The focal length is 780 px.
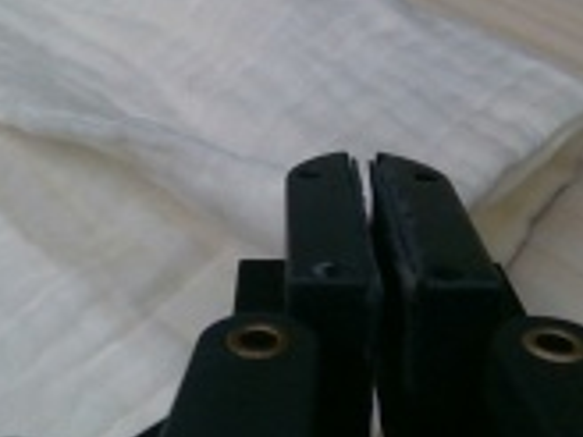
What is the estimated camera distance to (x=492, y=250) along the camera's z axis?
15.6cm

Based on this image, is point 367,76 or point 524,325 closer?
point 524,325

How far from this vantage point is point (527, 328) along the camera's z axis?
7.2 cm

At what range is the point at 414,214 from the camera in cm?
8.7

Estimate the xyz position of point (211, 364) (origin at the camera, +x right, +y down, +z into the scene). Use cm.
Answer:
(-0.7, 1.3, 6.8)

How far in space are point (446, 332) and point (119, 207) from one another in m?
0.119

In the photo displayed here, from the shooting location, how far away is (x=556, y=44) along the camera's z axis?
0.621 feet

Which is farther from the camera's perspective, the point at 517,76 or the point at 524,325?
the point at 517,76

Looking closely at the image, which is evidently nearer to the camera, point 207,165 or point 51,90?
point 207,165

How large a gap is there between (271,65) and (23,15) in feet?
0.269

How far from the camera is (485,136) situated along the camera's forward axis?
15.5cm

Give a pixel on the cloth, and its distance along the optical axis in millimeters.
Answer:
(62,1), 214 millimeters

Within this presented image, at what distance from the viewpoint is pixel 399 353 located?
7.8 centimetres

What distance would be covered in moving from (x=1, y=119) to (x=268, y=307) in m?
0.132

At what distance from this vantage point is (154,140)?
0.555 feet

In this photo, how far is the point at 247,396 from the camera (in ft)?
0.212

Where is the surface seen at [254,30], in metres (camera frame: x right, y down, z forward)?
(-0.009, -0.046, 0.187)

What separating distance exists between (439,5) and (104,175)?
0.319 ft
